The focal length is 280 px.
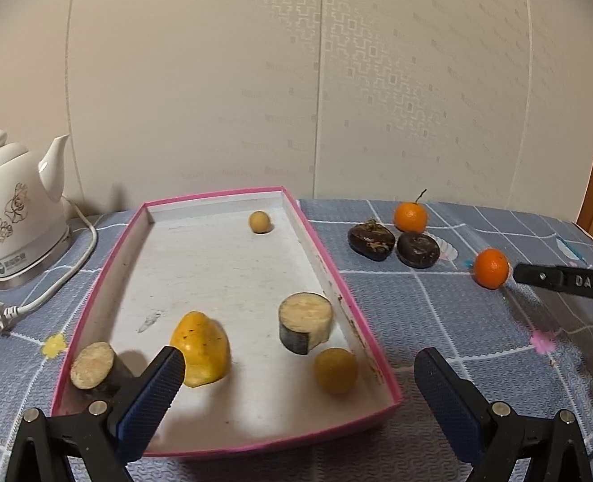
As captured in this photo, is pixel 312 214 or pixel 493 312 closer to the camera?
pixel 493 312

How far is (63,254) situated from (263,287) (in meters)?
0.279

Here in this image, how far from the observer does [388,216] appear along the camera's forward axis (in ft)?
1.161

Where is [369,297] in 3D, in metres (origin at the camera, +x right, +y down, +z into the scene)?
(0.059, 0.045, 0.214)

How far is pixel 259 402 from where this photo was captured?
0.133 meters

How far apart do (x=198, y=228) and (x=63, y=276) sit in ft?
0.569

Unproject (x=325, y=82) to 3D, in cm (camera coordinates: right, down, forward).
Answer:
(3.8, -21.3, 32.4)

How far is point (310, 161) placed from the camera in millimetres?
380

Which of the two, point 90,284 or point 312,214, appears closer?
point 90,284

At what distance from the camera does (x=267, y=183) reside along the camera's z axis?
391mm

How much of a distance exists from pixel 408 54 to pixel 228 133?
0.914 ft

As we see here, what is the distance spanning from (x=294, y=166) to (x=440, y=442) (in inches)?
14.14

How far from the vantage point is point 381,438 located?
11.2cm

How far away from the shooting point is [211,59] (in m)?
0.295

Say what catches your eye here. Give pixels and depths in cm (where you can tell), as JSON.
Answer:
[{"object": "smooth white ceramic kettle", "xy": [16, 205]}, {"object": "yellow mango-like wedge", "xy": [201, 350], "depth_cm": 13.7}, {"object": "tabletop", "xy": [435, 327], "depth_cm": 18.4}, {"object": "pink-rimmed tray", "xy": [287, 265], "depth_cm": 25.0}]

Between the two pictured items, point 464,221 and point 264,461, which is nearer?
point 264,461

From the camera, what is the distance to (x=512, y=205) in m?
0.428

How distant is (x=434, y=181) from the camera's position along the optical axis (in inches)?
15.78
